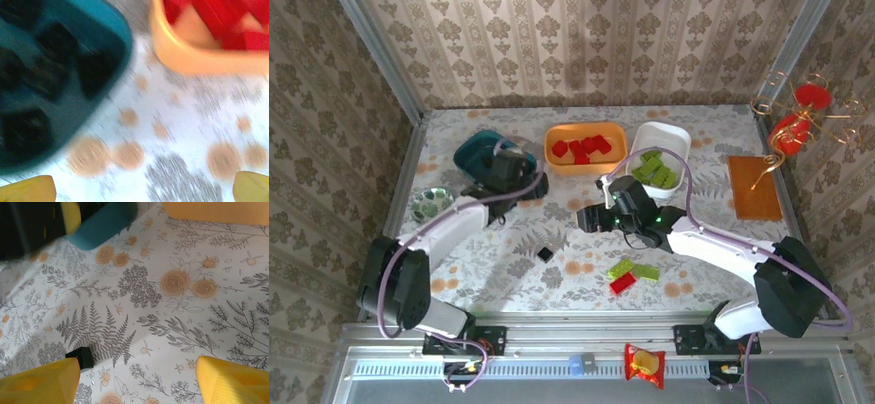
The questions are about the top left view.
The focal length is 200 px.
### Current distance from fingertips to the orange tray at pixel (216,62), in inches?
Around 5.8 in to the orange tray at pixel (216,62).

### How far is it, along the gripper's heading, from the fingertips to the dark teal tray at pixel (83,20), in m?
Around 0.154 m forward.

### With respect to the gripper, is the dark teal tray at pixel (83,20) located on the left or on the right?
Left, as far as I can tell.

